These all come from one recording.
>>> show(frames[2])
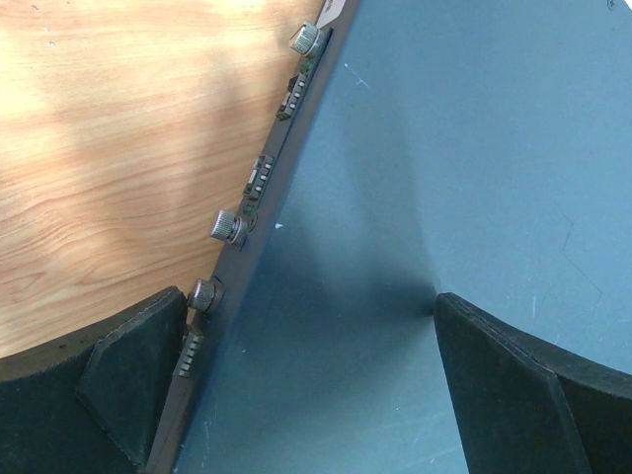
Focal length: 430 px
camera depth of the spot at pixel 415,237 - 14.2 centimeters
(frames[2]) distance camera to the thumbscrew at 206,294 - 13.4 centimeters
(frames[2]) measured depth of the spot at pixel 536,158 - 16.3 centimeters
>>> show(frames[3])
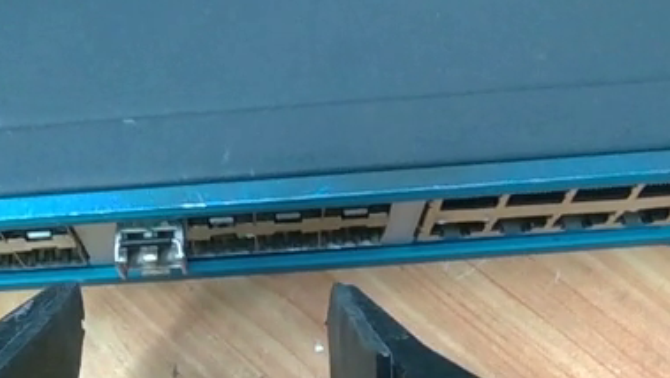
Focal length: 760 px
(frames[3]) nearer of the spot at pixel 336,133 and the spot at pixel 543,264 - The spot at pixel 336,133
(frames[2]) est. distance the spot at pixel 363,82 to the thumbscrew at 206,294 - 8.1 centimeters
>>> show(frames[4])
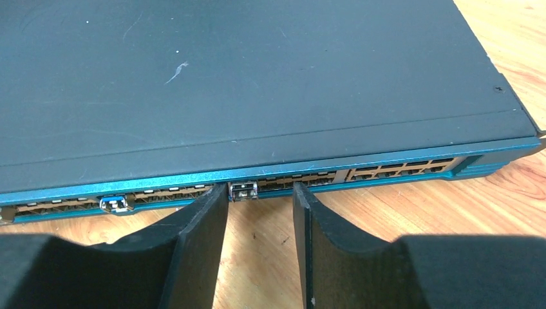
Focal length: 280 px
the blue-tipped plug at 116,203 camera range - 14.3 centimeters
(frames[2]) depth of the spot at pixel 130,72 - 13.5 centimeters
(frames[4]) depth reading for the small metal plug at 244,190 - 14.6 centimeters
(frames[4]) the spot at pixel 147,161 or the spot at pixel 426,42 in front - The spot at pixel 147,161
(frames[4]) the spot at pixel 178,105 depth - 15.8 centimeters
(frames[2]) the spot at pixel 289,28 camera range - 15.6 centimeters
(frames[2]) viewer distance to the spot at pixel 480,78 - 14.6 centimeters
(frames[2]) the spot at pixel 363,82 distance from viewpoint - 12.7 centimeters
